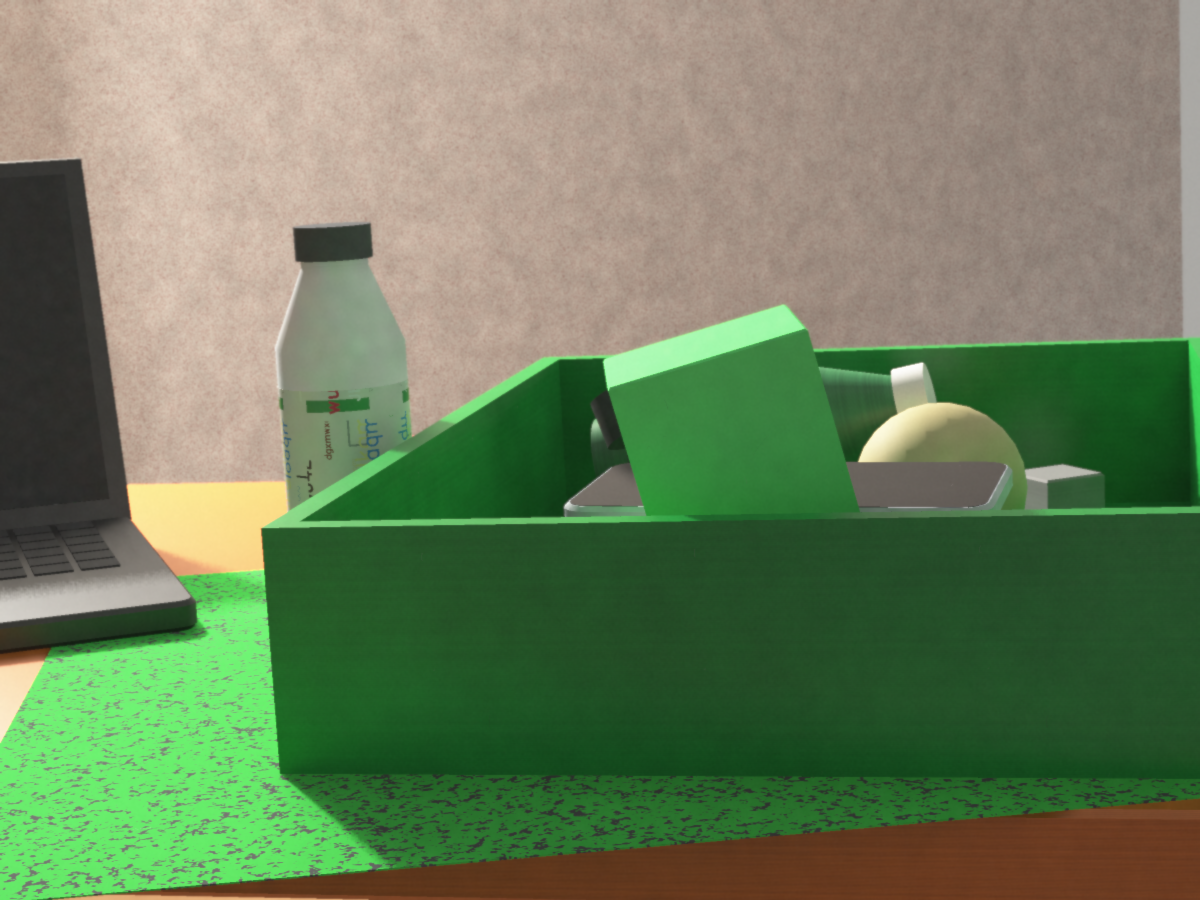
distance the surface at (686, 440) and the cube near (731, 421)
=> 0.015m
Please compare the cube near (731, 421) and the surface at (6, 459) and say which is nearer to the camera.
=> the cube near (731, 421)
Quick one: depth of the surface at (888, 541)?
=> 0.627m
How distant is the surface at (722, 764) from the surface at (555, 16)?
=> 4.138m
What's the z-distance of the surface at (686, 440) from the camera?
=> 0.669m
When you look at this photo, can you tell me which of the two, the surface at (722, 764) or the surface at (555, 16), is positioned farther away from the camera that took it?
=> the surface at (555, 16)
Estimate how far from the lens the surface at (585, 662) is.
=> 0.649m
